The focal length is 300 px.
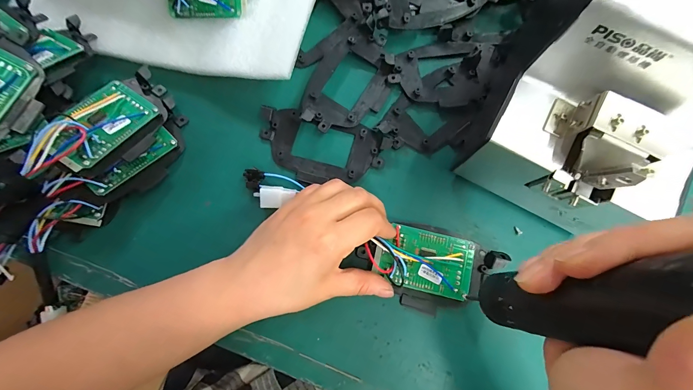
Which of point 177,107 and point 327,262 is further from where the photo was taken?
point 177,107

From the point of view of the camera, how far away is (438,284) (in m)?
0.249

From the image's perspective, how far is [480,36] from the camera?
0.300 m

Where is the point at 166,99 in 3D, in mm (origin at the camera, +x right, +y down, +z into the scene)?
(-168, -89, 280)

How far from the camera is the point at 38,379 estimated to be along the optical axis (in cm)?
19.7

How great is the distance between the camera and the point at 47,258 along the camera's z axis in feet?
0.854

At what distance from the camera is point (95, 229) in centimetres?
26.5

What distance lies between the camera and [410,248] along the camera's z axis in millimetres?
254

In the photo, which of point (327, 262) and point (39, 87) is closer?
point (327, 262)

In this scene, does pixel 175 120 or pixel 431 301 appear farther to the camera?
pixel 175 120

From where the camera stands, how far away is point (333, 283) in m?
0.223

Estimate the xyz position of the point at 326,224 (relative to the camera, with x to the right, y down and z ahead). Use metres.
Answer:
(-0.014, 0.020, 0.208)

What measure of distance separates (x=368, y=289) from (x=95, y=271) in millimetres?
237

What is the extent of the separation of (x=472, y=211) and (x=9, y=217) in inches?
16.29

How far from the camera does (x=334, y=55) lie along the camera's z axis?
29.5 cm

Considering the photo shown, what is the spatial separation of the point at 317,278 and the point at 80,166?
0.210 meters

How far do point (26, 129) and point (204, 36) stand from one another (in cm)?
16.6

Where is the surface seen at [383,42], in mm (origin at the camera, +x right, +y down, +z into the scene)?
(37, -151, 298)

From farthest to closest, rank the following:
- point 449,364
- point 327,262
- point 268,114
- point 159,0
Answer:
point 159,0 > point 268,114 > point 449,364 > point 327,262

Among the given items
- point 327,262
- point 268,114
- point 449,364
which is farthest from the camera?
point 268,114

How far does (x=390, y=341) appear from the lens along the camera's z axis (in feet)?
0.811

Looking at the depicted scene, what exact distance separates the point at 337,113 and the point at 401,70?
0.077m

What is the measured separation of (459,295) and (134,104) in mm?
324
